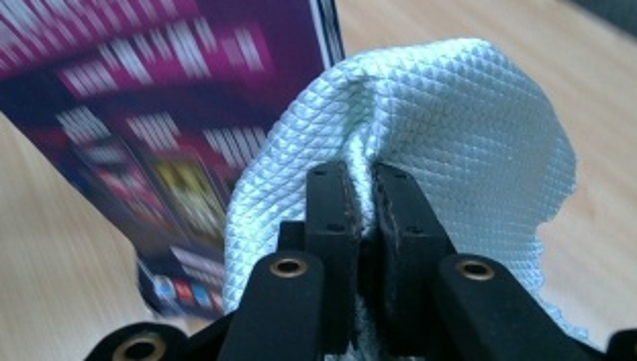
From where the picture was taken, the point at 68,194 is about 372 mm away.
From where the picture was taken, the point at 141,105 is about 169 mm away.
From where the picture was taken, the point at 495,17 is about 438 mm away.
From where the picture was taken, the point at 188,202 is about 211 mm away.
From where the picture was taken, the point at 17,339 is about 309 mm away.
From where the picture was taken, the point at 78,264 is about 337 mm away.
